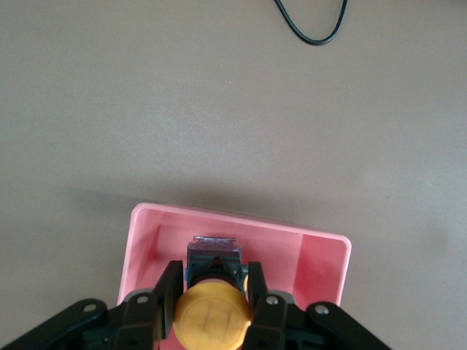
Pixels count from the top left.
Operator: Seen from the camera, which is farther off, the yellow button at pixel 211,314 or point 400,200?
Robot: Point 400,200.
Operator: Camera-to-point 75,131 range?
Robot: ~0.235 m.
Operator: Point 400,200 to the yellow button at pixel 211,314, how far?
Robot: ~0.219 m.
Operator: Is point 89,291 nearer than 0.5 m to the camera or not? True or false?
Robot: True.
Operator: Depth of the pink box at pixel 321,251 from the viewer?
Robot: ~0.219 m.
